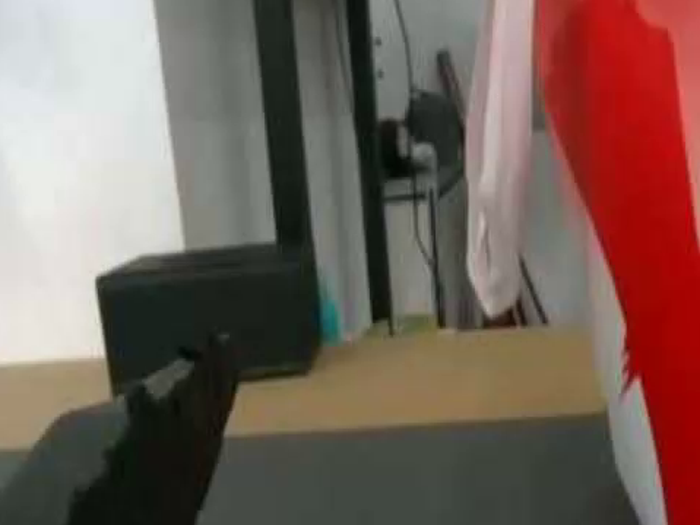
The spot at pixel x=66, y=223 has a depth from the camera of 94.9 cm.
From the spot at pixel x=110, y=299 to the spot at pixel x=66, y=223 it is 21.5 cm.
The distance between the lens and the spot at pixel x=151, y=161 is 91.5 cm.
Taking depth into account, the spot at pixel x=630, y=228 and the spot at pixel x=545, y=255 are 283.2 cm apart.
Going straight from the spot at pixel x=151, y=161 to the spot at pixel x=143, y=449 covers 84.0 cm.
